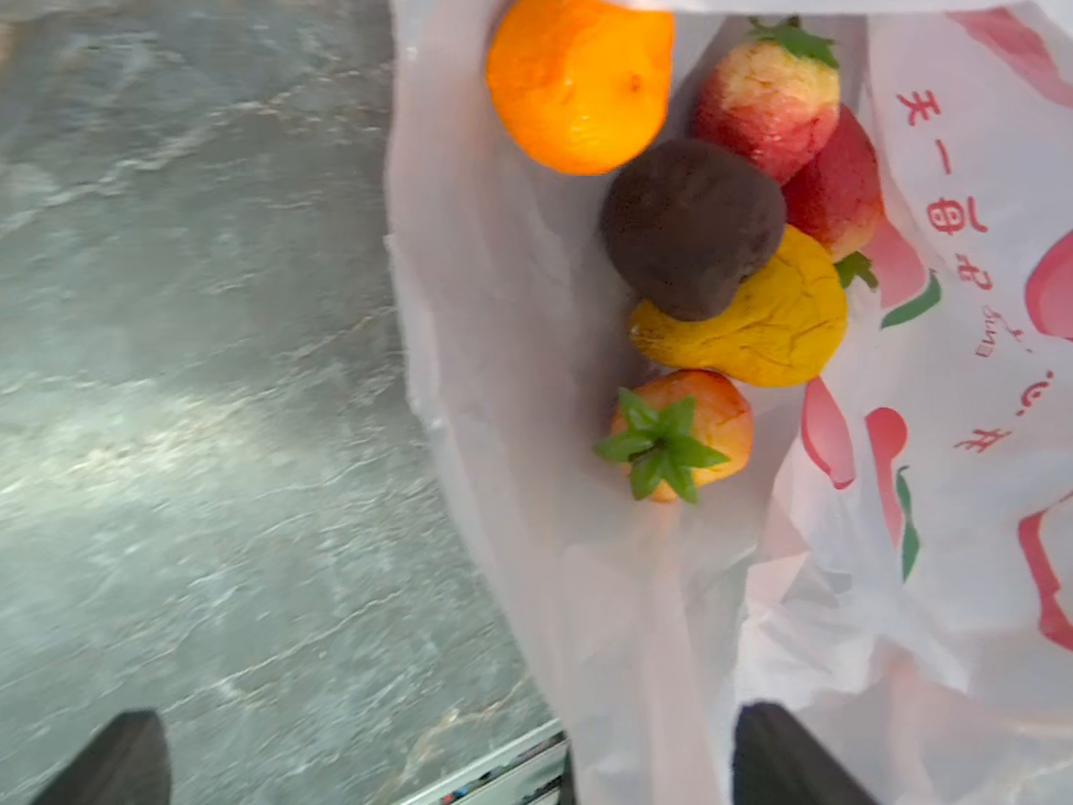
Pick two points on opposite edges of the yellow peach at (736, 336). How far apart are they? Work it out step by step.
Real span ≈ 7.1 cm
Edge pixels: (673, 369), (840, 282)
Apparent span = √((840 − 673)² + (369 − 282)²) = 188 px
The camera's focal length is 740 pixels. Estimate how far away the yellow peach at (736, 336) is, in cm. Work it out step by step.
Distance from the camera = focal length × real span ÷ apparent span = 740 × 7.1 ÷ 188 = 27.9 cm
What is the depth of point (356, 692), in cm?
28.5
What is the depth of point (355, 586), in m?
0.27
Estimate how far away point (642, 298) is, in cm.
31.6
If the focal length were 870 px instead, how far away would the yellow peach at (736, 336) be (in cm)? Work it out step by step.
Distance from the camera = focal length × real span ÷ apparent span = 870 × 7.1 ÷ 188 = 32.9 cm
